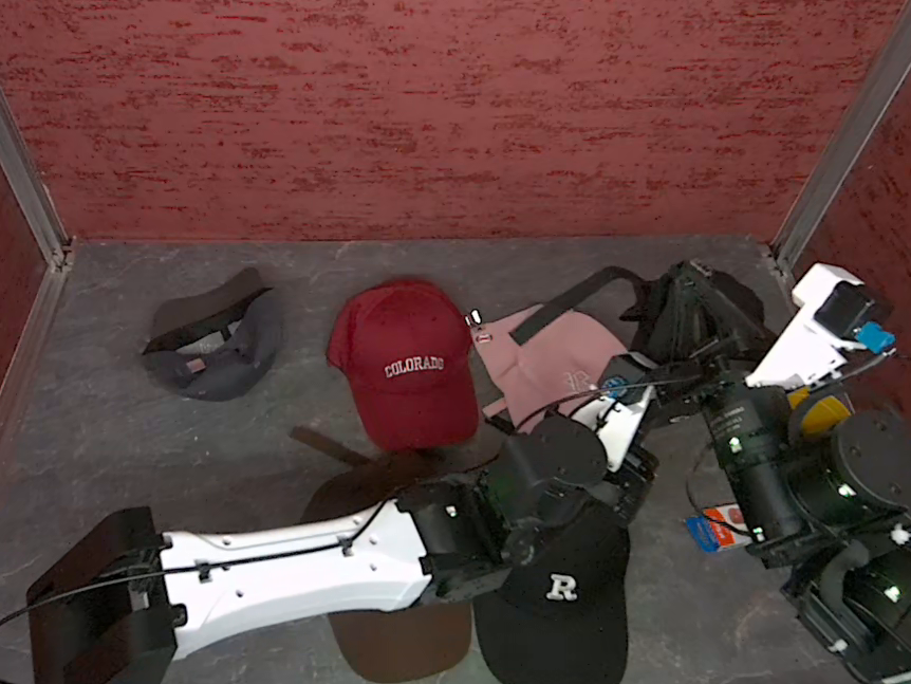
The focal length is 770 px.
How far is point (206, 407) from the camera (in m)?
1.026
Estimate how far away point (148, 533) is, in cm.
46.2
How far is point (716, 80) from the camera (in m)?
1.035
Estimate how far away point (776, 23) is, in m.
0.974
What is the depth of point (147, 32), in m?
0.979
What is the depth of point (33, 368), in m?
1.104
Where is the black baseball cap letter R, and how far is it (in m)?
(560, 624), 0.848 m
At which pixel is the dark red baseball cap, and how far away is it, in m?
(407, 355), 0.996 m
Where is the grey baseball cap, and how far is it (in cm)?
(211, 343), 108.7 cm
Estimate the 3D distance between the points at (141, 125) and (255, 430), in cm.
46.8
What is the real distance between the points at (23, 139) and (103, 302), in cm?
26.1
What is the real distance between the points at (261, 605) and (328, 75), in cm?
74.6
